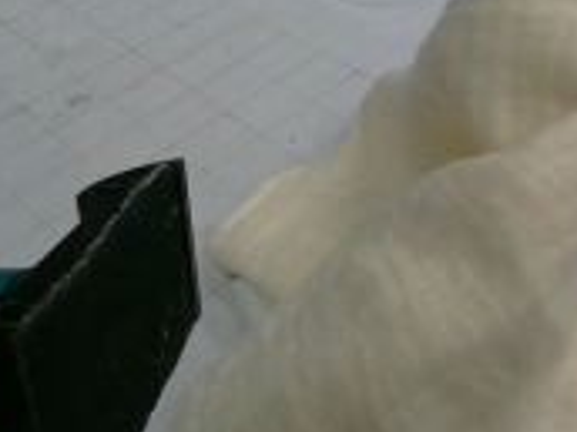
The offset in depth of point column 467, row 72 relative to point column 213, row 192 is -94 mm.
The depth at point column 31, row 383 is 69 mm.
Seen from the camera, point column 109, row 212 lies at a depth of 86 mm.
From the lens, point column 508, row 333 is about 124 mm away.
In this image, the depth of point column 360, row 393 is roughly 131 mm.
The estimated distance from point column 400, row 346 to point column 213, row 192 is 122 mm.
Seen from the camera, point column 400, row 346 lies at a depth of 129 mm.
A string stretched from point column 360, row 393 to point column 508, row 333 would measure 28 mm.
